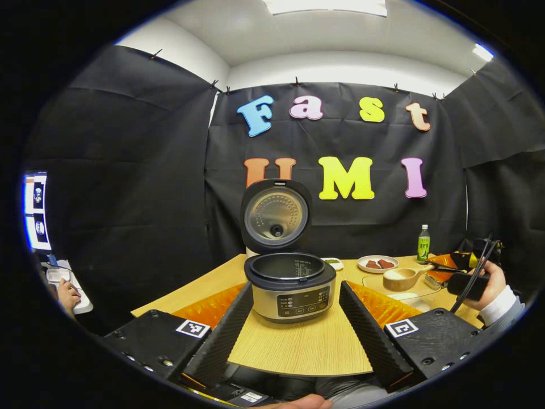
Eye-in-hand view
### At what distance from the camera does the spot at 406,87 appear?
Approximately 85.7 centimeters.

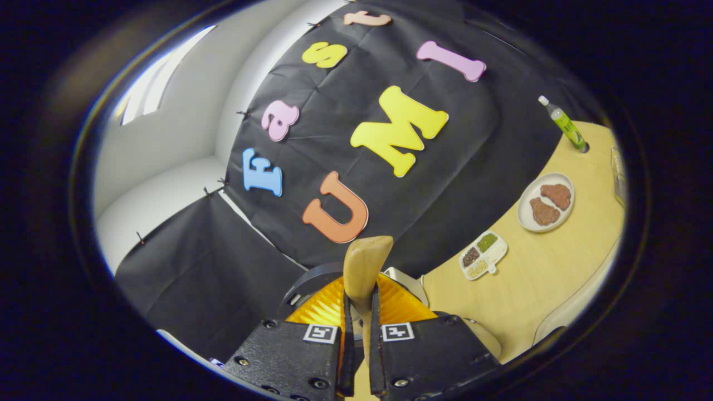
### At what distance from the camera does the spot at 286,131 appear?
Approximately 74.5 centimeters.

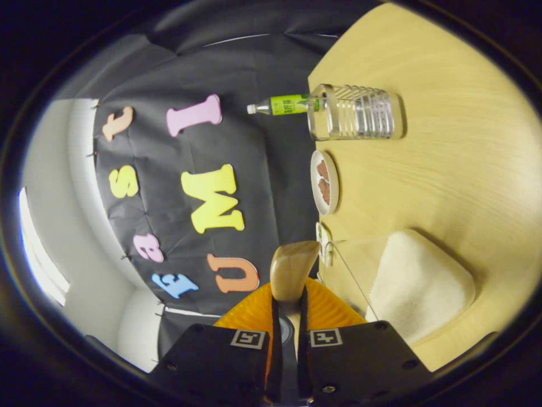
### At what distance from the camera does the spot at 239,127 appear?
Approximately 71.6 centimeters.

